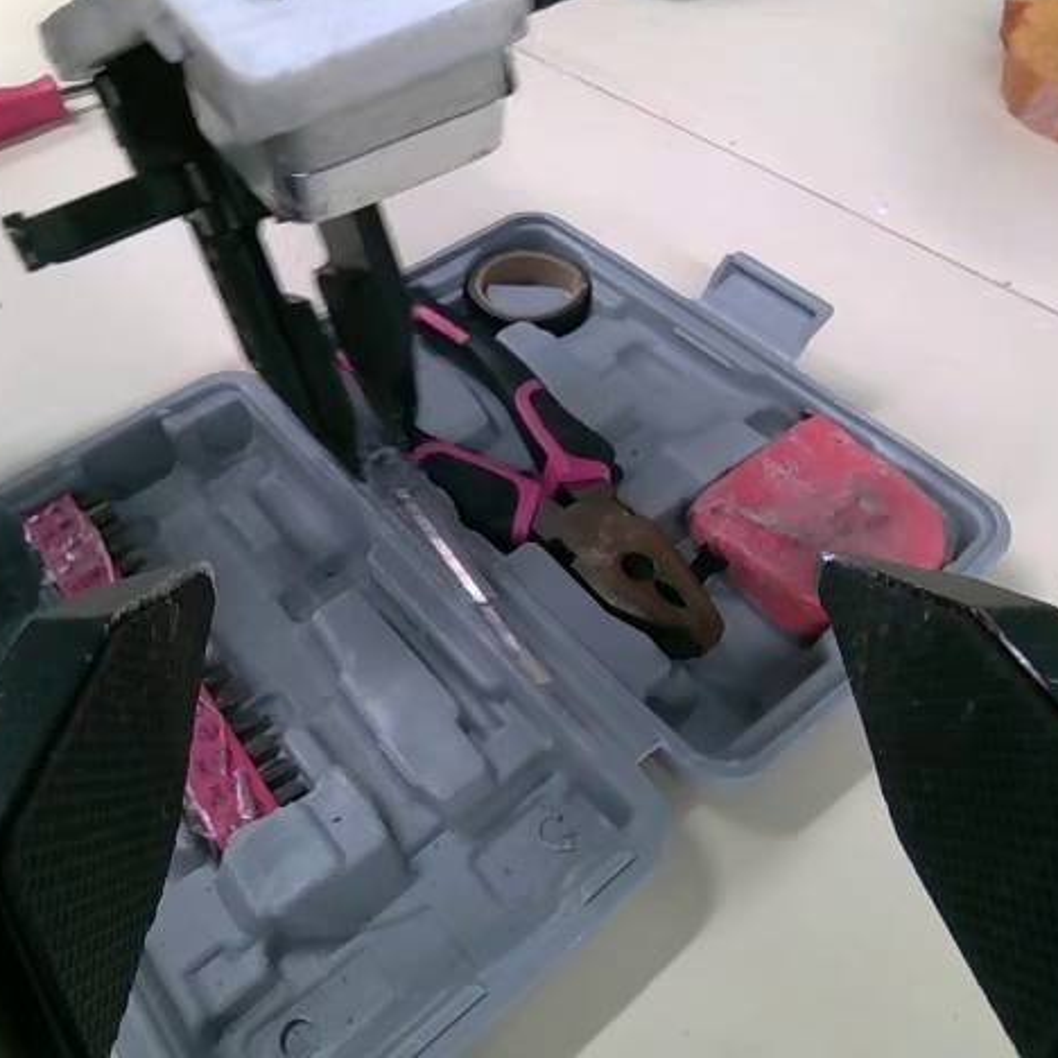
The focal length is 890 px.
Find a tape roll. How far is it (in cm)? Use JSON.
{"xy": [514, 288], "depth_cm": 31.7}
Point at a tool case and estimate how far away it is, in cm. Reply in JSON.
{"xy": [469, 731], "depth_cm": 21.6}
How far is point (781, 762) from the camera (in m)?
0.201
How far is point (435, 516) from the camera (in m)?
0.248
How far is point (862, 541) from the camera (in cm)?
22.4
